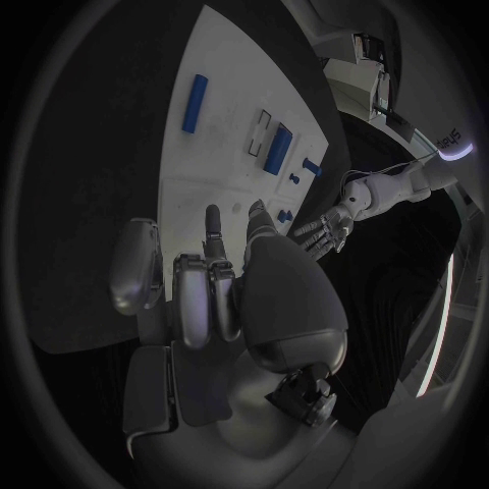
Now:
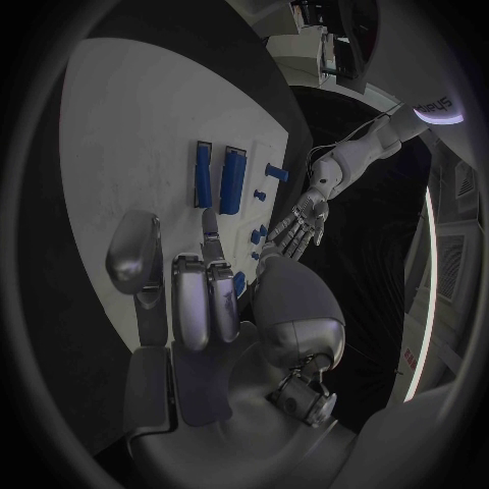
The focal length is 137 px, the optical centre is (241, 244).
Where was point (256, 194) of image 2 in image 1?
[291, 176]
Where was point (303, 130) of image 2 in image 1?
[342, 149]
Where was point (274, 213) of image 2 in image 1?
[303, 209]
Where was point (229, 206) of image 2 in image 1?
[272, 167]
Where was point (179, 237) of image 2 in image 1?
[230, 171]
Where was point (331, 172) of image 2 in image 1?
[361, 194]
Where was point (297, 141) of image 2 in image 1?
[336, 156]
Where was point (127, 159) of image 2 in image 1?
[217, 95]
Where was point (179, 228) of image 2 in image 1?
[232, 164]
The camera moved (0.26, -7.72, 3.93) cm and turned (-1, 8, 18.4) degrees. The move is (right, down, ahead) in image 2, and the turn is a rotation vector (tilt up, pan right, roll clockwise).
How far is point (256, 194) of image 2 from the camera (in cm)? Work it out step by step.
Same point in image 1: (291, 176)
Lens distortion: too large to triangulate
Estimated depth ≈ 26.3 cm
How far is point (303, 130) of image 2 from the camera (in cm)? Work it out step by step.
Same point in image 1: (342, 149)
Lens distortion: too large to triangulate
Estimated depth ≈ 40.3 cm
